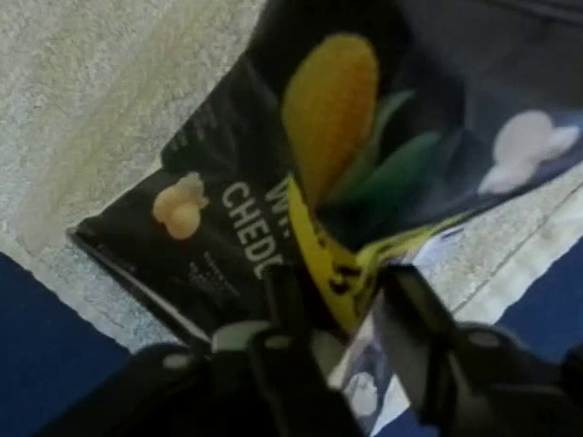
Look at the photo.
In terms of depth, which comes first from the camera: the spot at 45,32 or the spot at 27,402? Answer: The spot at 45,32, by the look of it.
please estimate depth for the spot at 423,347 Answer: That's 14.7 centimeters.
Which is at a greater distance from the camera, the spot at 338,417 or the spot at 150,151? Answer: I'd go with the spot at 150,151.
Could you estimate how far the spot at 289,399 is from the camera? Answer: Maybe 10.3 centimeters.
